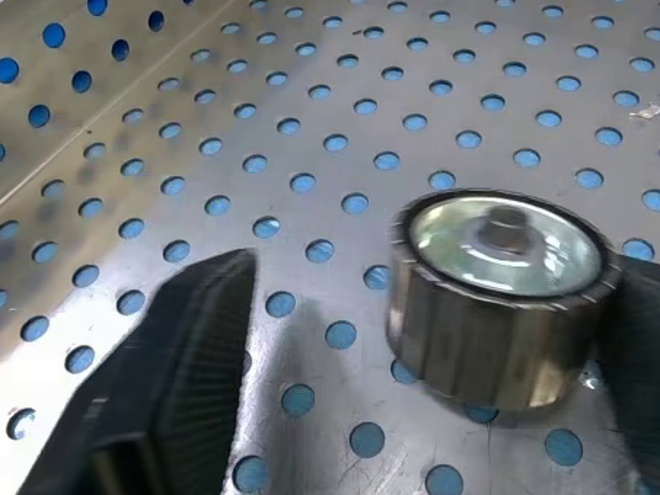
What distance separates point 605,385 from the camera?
100 mm

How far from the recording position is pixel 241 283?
0.301ft

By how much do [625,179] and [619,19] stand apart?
2.69 inches

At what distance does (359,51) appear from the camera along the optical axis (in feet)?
0.573

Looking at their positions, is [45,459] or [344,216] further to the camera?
[344,216]

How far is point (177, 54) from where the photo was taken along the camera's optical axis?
0.186 m

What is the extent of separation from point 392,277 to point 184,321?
1.62 inches

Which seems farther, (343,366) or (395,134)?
(395,134)

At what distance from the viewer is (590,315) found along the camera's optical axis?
0.087 m

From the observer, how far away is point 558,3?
177 mm

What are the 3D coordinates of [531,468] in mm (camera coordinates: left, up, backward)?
(-33, -36, -95)

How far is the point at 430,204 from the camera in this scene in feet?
0.350

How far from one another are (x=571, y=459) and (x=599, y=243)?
3.6 cm

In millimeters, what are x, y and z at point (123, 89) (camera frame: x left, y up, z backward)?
(63, 48, -176)

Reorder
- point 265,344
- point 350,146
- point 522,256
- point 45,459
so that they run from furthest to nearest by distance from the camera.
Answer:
point 350,146 > point 265,344 > point 522,256 > point 45,459

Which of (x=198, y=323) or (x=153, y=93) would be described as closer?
(x=198, y=323)

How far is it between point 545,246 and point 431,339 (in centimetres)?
2.5

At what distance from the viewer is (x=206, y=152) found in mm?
157

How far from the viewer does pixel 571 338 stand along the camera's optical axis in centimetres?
8.9

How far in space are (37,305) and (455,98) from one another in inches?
4.61

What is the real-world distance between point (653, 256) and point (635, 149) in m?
0.033

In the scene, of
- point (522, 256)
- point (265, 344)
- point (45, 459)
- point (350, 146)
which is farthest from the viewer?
point (350, 146)

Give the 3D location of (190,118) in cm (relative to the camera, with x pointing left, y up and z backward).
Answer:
(4.0, 3.7, -16.6)
